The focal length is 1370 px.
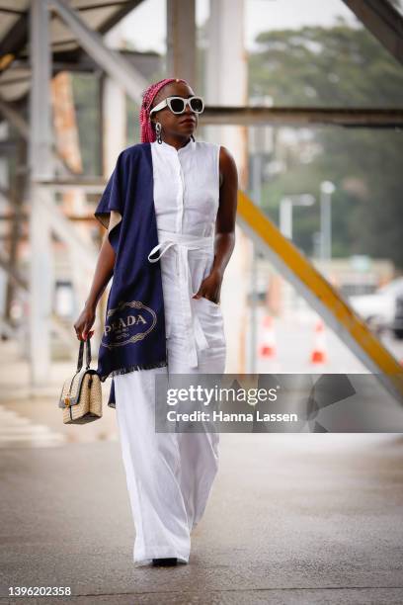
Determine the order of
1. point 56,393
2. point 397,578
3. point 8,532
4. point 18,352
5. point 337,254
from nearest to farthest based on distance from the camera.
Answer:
1. point 397,578
2. point 8,532
3. point 56,393
4. point 18,352
5. point 337,254

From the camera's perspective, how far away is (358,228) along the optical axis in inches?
2972

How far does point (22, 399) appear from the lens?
12.5 m

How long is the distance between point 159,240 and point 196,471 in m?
0.89

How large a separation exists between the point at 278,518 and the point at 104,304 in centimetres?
1076

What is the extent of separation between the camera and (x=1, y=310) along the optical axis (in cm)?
2809

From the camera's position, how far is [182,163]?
5109mm

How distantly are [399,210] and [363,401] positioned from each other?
61667 mm

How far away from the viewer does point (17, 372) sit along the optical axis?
16.3m

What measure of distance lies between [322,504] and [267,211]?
70840 mm

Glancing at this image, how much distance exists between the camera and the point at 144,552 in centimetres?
495

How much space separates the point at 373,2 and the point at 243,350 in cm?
709

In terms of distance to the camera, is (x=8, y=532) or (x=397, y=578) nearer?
(x=397, y=578)

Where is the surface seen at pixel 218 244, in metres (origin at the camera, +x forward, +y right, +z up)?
(5.24, 0.07, 0.22)

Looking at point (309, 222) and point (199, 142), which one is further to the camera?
point (309, 222)

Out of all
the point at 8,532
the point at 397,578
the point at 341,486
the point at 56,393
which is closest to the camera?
the point at 397,578

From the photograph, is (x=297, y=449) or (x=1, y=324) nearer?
(x=297, y=449)

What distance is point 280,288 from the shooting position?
60.0 meters

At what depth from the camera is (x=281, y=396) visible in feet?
18.3

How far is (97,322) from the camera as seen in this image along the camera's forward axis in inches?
658

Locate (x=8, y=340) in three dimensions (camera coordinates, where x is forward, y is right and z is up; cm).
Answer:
(2500, -353, -69)

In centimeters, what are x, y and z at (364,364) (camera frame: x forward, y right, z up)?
(798, 95, -36)

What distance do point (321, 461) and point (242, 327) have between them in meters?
5.58
